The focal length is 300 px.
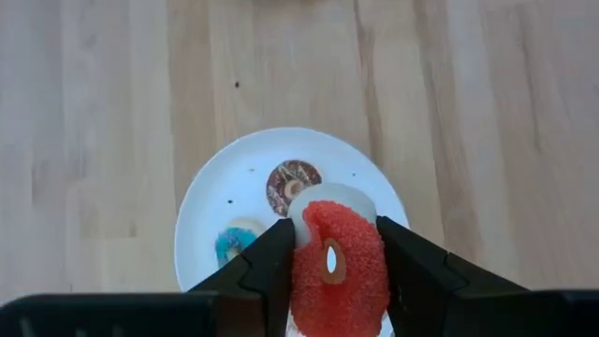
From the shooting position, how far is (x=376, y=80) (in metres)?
0.25

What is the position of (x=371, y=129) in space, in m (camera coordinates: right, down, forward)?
(0.056, -0.034, 0.247)

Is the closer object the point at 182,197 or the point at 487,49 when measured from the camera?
the point at 487,49

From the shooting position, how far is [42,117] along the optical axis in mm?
343

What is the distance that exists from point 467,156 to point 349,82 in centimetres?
10.9

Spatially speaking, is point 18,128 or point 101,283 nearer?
point 101,283

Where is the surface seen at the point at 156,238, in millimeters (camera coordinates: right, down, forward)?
(-141, 64, 292)

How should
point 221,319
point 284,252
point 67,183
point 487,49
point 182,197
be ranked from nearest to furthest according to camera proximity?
point 221,319, point 284,252, point 487,49, point 182,197, point 67,183

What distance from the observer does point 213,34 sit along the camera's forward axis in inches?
11.51

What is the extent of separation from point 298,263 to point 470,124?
0.651 feet

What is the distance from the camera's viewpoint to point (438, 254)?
7.4cm

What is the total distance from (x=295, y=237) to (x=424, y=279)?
0.129ft

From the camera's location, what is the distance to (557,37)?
21.7cm

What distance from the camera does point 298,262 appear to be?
91mm

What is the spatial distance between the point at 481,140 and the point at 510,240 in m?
0.07

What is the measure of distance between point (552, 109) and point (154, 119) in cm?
33.9

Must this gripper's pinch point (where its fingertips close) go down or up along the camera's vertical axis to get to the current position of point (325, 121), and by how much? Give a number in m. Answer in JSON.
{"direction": "up", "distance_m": 0.062}

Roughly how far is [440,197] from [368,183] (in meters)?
0.06

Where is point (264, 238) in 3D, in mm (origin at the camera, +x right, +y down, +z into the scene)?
(-11, 19, 86)

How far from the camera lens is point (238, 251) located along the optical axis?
0.24 metres

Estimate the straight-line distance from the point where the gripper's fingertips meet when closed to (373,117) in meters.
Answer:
0.16

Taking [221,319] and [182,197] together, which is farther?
[182,197]

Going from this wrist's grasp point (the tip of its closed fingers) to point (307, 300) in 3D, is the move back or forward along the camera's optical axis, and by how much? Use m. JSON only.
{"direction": "back", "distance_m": 0.021}

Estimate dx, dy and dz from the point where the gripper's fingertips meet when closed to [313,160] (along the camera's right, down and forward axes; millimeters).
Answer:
(-1, -28, 137)

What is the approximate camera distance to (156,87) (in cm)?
30.5

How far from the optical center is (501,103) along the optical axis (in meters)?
0.22

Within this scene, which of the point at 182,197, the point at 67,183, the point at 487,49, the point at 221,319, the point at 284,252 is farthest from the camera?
the point at 67,183
